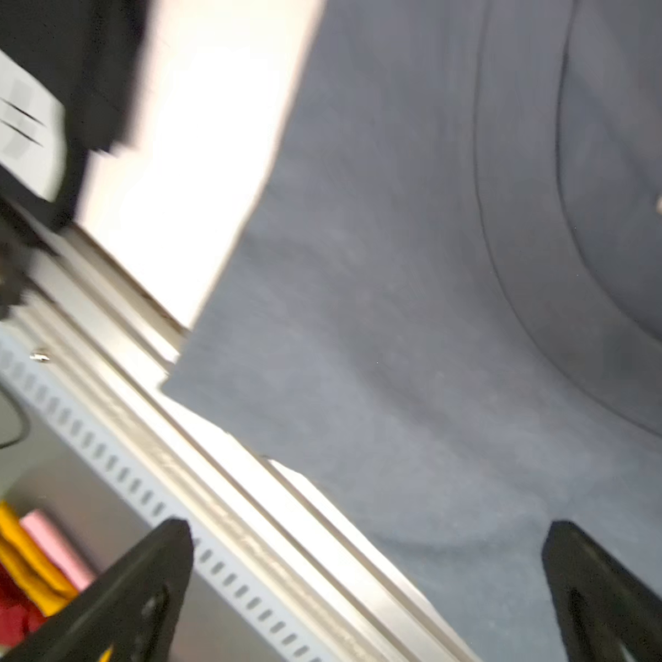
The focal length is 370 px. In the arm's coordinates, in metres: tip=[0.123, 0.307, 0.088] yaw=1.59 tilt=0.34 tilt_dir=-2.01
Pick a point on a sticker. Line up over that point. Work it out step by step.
Sticker: at (15, 127)
Where the gripper would land: (413, 400)
Gap right in the picture ~ -0.192 m
Gap up in the picture ~ 0.107 m
Picture right, in the arm's axes = (cos(yaw), sin(yaw)) = (cos(1.59), sin(1.59)) = (-0.019, 1.000)
Picture up, in the arm's axes = (-sin(yaw), cos(yaw)) = (-1.000, -0.019)
Move = gap right * picture right + gap up * picture up = -0.192 * (-0.019, 1.000) + 0.107 * (-1.000, -0.019) = (-0.103, -0.194) m
Target = tip + move = (0.123, 0.307) + (-0.103, -0.194) = (0.020, 0.113) m
Length of the move = sqrt((-0.103)**2 + (-0.194)**2) = 0.220 m
Lined up before the move (within 0.02 m)? 0.220 >= 0.02, so no
